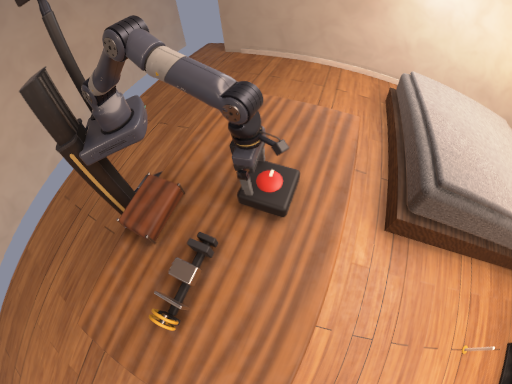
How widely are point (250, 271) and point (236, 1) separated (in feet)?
11.101

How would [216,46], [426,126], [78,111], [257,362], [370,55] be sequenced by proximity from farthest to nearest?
[216,46], [370,55], [78,111], [426,126], [257,362]

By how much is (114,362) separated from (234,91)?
1704mm

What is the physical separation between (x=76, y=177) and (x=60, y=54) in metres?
1.838

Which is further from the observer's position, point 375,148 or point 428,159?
point 375,148

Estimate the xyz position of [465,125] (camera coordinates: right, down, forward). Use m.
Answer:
(1.727, -0.548, 1.195)

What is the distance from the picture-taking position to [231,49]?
9.980 ft

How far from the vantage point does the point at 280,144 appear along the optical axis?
1.424 feet

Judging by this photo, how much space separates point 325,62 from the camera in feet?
8.735

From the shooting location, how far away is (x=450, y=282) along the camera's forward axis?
1.088 metres

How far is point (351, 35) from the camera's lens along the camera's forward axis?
219.3 cm

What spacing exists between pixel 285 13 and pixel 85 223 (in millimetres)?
3337

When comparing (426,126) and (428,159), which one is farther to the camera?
(426,126)

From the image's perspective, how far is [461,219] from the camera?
3.245 ft

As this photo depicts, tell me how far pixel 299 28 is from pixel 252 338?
3266 millimetres

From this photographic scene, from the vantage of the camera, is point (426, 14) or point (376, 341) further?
point (426, 14)

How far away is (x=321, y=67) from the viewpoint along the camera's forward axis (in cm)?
264.1

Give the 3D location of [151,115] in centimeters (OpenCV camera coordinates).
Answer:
(-120.3, -88.1, 226.6)

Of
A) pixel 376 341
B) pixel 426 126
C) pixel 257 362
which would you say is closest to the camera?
pixel 257 362

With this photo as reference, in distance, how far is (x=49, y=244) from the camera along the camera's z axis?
4.723 feet

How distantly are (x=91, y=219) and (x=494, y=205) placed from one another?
3.041m

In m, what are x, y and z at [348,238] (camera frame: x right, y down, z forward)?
(0.615, 0.309, 1.372)

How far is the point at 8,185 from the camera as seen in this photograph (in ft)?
4.510
